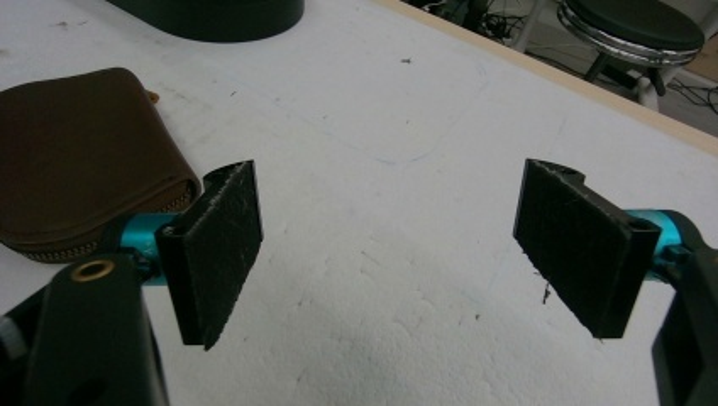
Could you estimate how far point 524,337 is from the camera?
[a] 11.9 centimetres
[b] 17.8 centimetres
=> b
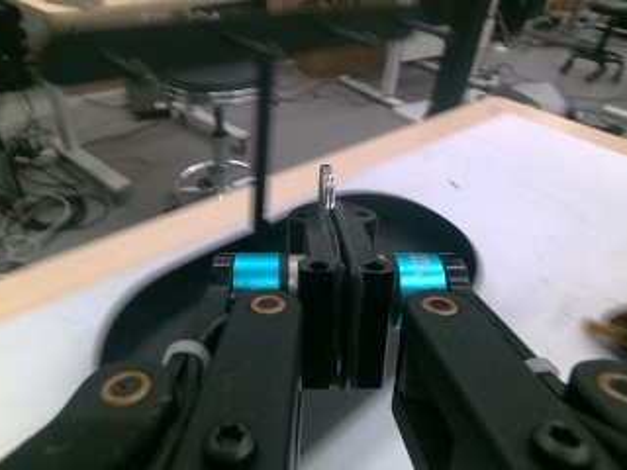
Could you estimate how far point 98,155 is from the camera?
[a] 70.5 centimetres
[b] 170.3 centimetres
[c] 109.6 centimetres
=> b
